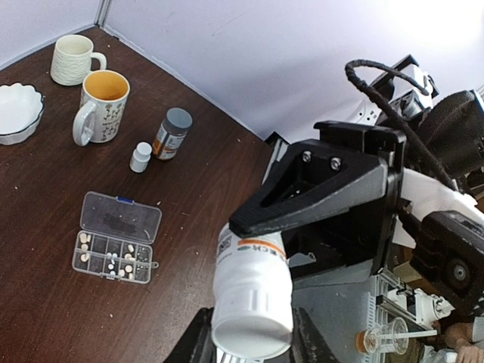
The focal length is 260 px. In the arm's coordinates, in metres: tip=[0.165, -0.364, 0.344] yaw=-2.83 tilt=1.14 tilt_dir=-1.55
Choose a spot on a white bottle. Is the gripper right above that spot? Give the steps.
White bottle: at (252, 283)
Where the gripper would land: (251, 321)
Error right in the picture ~ -0.010 m
Error up in the picture ~ 0.012 m
Picture right, in the arm's axes = (cos(yaw), sin(yaw)) = (cos(-2.83), sin(-2.83)) = (-0.952, -0.307)
Picture up, in the arm's axes = (-sin(yaw), cos(yaw)) = (0.307, -0.952)
Move = error right * picture right + error up * picture up = -0.010 * (-0.952, -0.307) + 0.012 * (0.307, -0.952) = (0.013, -0.008) m
Target = tip + move = (0.165, -0.364) + (0.013, -0.008) = (0.178, -0.372) m
Length of the move = sqrt(0.013**2 + (-0.008)**2) = 0.015 m
Lined up (within 0.02 m)? 0.015 < 0.02, so yes
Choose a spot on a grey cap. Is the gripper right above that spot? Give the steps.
Grey cap: at (178, 119)
Where the gripper would land: (251, 321)
Error right in the picture ~ -0.020 m
Error up in the picture ~ 0.355 m
Picture right, in the arm's axes = (cos(yaw), sin(yaw)) = (cos(-2.83), sin(-2.83)) = (-0.952, -0.307)
Picture up, in the arm's axes = (-sin(yaw), cos(yaw)) = (0.307, -0.952)
Move = error right * picture right + error up * picture up = -0.020 * (-0.952, -0.307) + 0.355 * (0.307, -0.952) = (0.128, -0.332) m
Target = tip + move = (0.165, -0.364) + (0.128, -0.332) = (0.293, -0.696) m
Length of the move = sqrt(0.128**2 + (-0.332)**2) = 0.356 m
Lined up (within 0.02 m)? 0.356 >= 0.02, so no
